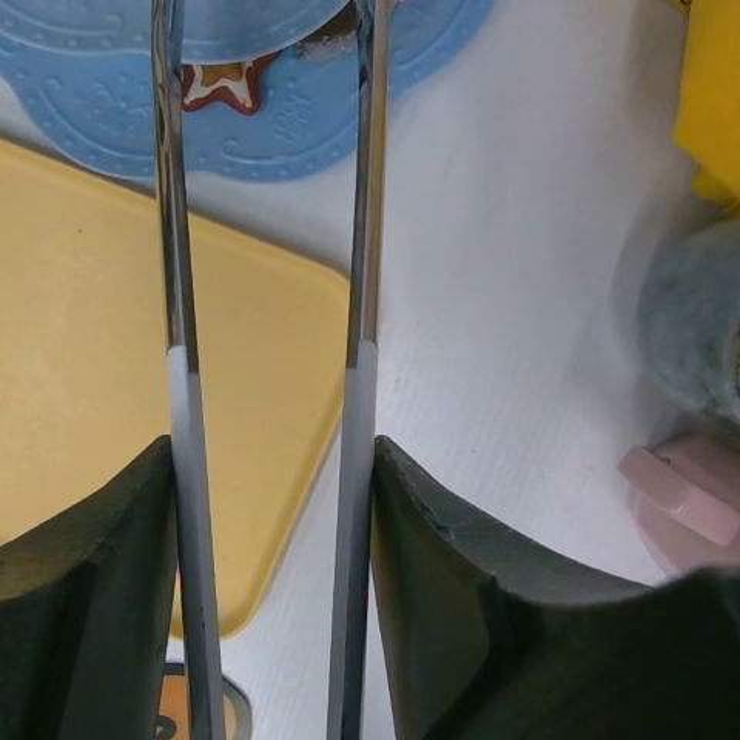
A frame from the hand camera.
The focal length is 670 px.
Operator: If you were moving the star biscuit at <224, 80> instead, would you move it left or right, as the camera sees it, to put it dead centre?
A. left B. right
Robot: B
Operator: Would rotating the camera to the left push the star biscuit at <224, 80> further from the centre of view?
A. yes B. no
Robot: B
